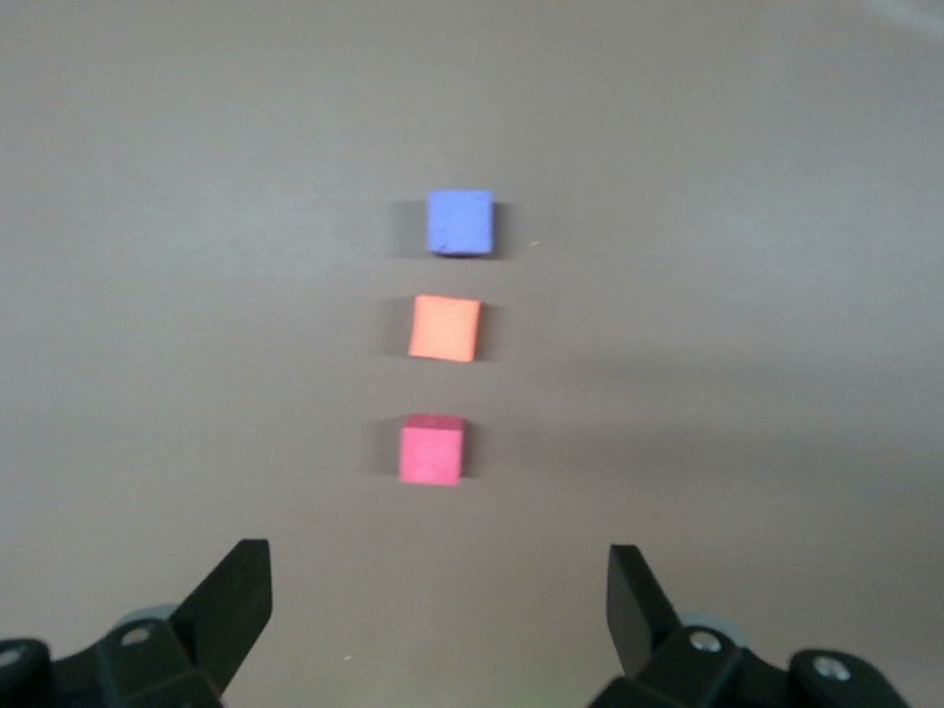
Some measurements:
Q: Scanning upward from the bottom edge of the image, which of the red-pink cube located at column 431, row 438 or the purple-blue cube located at column 457, row 213 do you hit last?
[A] the red-pink cube
[B] the purple-blue cube
A: B
Q: With y measured downward from the top of the image, whose center has the lower y number, the red-pink cube located at column 431, row 438 or the purple-blue cube located at column 457, row 213?
[A] the purple-blue cube
[B] the red-pink cube
A: A
